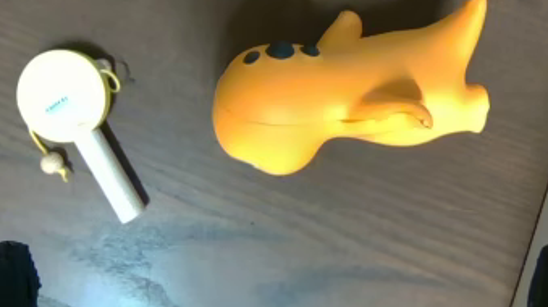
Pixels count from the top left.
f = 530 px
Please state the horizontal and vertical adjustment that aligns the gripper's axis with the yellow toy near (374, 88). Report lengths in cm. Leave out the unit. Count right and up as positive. (+4.7, -3.8)
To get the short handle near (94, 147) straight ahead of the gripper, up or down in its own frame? down
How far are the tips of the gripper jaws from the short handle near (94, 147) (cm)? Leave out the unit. 21.4
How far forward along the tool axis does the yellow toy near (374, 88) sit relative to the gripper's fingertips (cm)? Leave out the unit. 15.3
